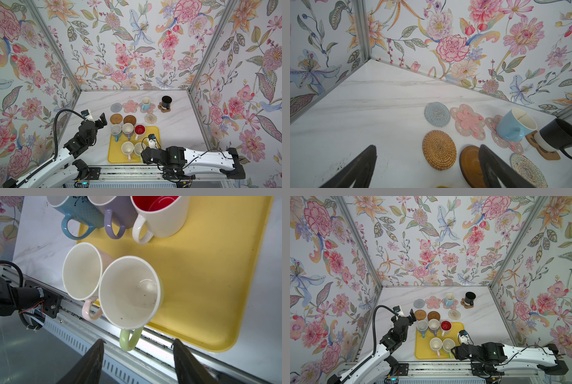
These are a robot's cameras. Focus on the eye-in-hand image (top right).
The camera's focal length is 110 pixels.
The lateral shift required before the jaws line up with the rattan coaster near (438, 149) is 0.04 m right.
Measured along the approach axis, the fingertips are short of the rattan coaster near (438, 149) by 0.15 m.
